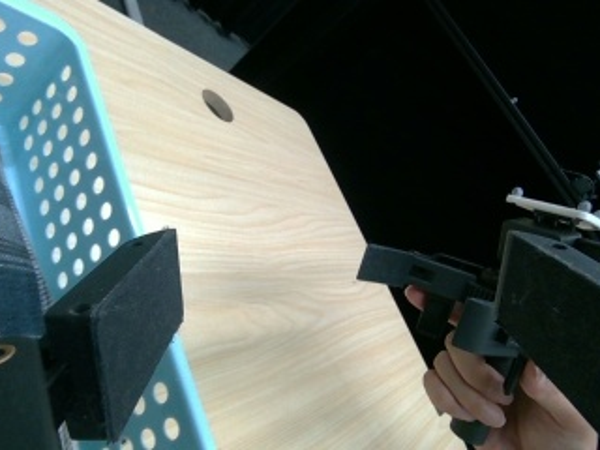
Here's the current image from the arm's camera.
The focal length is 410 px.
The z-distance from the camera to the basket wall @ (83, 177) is 21.2 centimetres.
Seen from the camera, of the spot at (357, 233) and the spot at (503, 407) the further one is the spot at (357, 233).
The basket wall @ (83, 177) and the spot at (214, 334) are 15.3 centimetres apart.
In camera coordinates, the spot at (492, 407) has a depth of 25.5 centimetres.
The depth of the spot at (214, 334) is 31.0 centimetres.
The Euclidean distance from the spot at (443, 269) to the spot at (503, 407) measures 10.8 centimetres.
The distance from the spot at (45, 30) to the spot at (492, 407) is 34.3 centimetres.
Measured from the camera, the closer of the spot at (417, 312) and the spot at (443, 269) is the spot at (443, 269).
